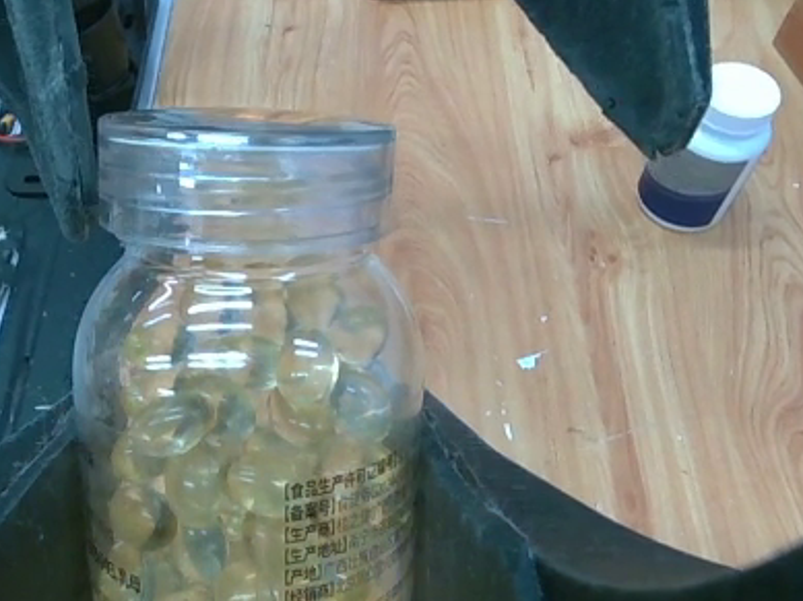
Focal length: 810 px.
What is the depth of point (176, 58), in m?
0.56
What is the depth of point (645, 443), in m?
0.39
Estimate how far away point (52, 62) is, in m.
0.10
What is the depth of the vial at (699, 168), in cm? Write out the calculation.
Actual span: about 9.4 cm
Edge pixels: (662, 223), (766, 72)
Apparent span = sqrt((766 - 662)^2 + (223 - 72)^2) = 183 px
Distance from the camera = focal length * actual span / apparent span = 810 * 9.4 / 183 = 41.6 cm
